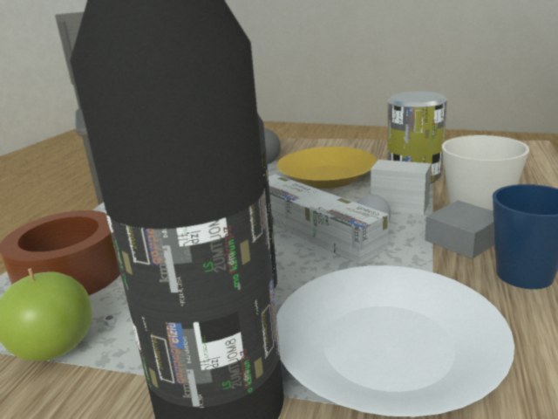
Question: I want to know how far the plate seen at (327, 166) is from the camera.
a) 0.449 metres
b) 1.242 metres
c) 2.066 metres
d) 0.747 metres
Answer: d

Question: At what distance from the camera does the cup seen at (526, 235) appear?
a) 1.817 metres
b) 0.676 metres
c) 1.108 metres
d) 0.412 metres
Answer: d

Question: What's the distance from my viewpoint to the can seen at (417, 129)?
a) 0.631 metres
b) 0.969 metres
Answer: a

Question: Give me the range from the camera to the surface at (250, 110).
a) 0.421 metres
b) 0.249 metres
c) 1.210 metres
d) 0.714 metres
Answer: b

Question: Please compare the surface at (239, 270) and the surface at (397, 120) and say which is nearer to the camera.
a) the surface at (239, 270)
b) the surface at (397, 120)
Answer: a

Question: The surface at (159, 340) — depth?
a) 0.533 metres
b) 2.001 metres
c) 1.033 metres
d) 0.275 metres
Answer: d

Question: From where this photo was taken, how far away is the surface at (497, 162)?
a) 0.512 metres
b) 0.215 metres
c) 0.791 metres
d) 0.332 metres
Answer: a

